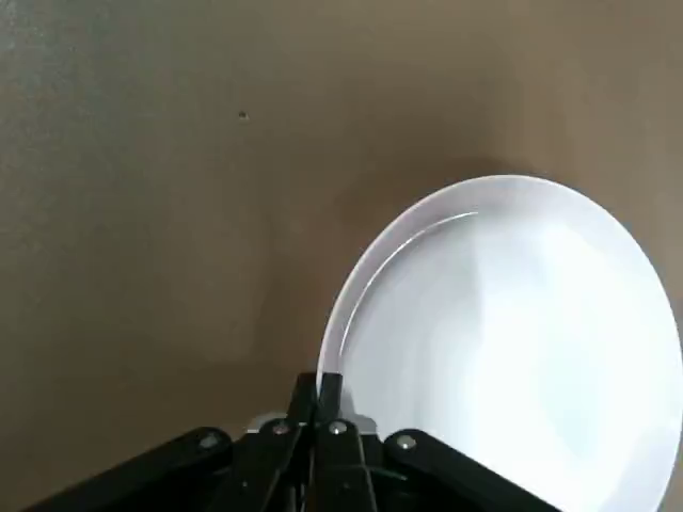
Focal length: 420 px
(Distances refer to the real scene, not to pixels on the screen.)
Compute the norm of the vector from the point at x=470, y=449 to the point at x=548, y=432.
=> Straight line: 1.6 inches.
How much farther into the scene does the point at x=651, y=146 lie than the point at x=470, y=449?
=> By about 2.3 inches.
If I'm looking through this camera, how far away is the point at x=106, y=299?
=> Estimated at 5.9 inches.
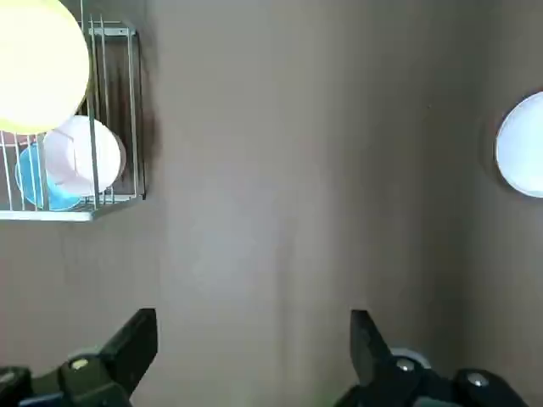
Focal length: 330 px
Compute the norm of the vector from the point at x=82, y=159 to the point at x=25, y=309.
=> Straight line: 15.0 inches.
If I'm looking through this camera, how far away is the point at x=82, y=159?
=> Estimated at 20.9 inches.
